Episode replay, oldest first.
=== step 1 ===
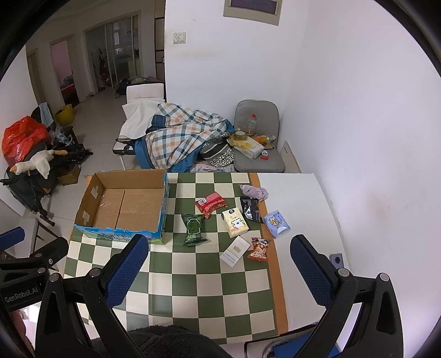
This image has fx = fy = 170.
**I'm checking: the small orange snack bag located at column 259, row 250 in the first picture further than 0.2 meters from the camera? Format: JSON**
{"estimate": true}

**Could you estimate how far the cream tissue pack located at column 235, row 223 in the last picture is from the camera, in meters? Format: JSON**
{"estimate_m": 0.570}

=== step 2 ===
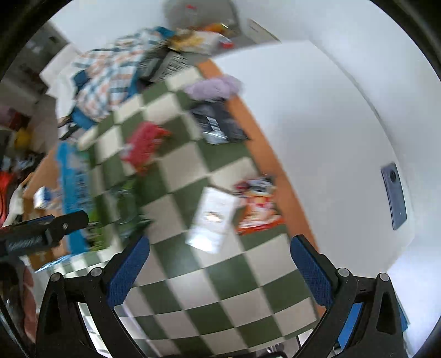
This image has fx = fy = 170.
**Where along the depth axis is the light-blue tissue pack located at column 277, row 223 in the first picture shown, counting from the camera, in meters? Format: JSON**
{"estimate_m": 0.602}

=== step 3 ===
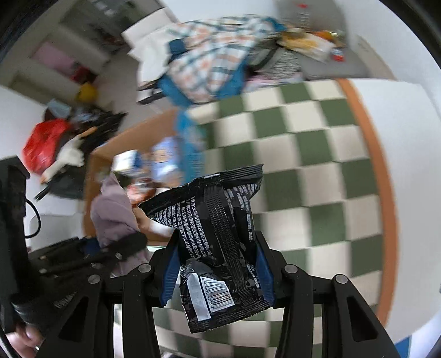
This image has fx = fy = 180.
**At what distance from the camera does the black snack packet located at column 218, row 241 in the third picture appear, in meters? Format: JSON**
{"estimate_m": 0.101}

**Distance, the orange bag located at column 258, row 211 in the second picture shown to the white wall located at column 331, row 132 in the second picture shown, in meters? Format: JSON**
{"estimate_m": 0.225}

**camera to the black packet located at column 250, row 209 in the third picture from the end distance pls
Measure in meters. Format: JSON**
{"estimate_m": 0.633}

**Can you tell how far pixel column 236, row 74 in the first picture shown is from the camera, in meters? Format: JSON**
{"estimate_m": 1.046}

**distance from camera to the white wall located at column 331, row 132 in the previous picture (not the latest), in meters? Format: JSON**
{"estimate_m": 0.278}

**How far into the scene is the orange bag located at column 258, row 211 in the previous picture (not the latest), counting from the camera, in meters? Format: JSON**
{"estimate_m": 0.256}

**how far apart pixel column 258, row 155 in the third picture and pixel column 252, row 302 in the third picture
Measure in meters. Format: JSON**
{"estimate_m": 0.287}

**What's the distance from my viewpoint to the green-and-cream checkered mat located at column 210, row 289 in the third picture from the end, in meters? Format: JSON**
{"estimate_m": 0.463}

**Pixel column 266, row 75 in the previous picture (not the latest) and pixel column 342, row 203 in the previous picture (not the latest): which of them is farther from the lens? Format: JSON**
{"estimate": "pixel column 266, row 75 in the previous picture (not the latest)"}

